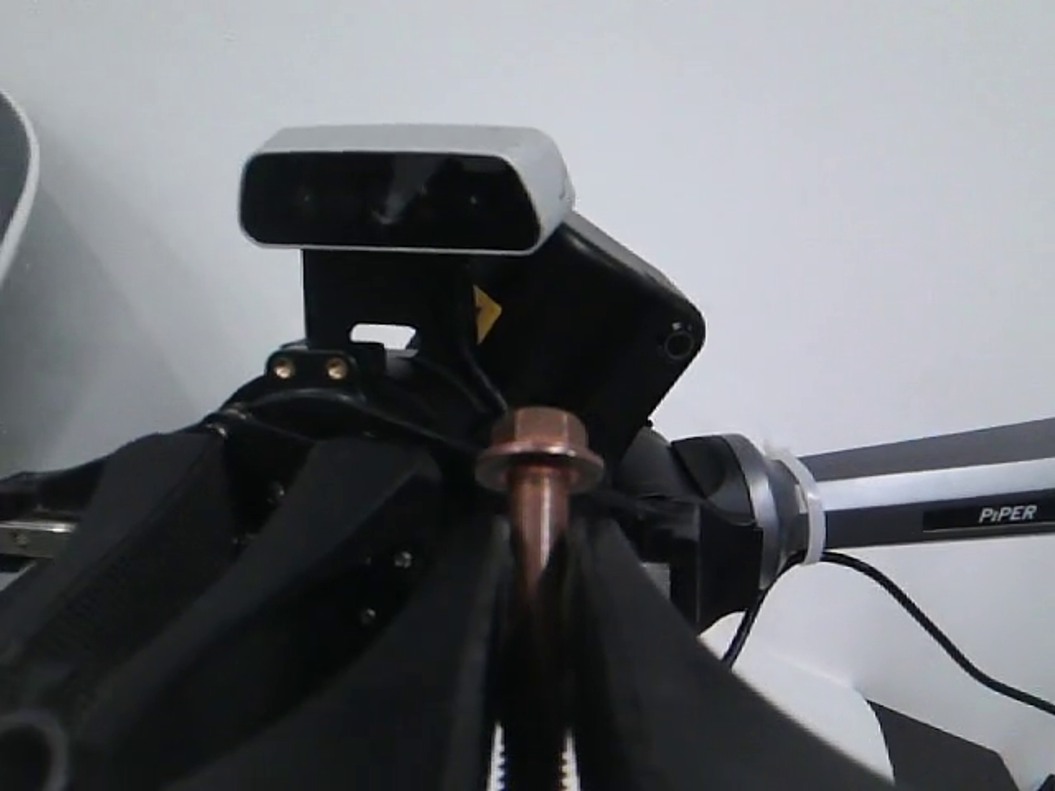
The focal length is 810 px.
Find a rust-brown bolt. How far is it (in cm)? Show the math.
Pixel: (539, 460)
Endpoints: (479, 459), (567, 514)
Size in pixels = √((567 - 479)² + (514 - 459)²) = 104 px
Actual size ≈ 1.4 cm
Distance from the camera = focal length × actual size / size in pixels = 810 × 1.4 / 104 = 10.9 cm
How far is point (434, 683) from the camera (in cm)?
7.4
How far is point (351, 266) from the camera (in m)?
0.185
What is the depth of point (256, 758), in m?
0.061
